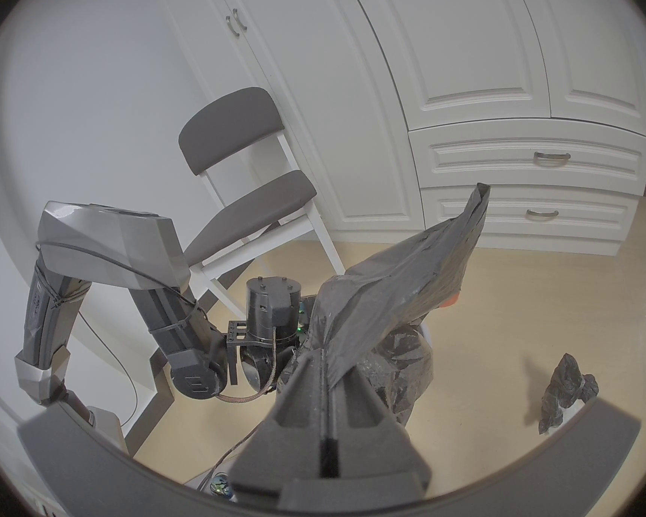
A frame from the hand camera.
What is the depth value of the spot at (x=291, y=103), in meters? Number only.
0.557
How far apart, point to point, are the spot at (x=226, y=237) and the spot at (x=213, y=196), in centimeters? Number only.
41.5
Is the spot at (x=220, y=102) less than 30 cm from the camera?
No
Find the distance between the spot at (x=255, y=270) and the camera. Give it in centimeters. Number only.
114.3
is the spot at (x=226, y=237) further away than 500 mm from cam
No
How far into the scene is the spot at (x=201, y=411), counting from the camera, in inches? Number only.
21.4
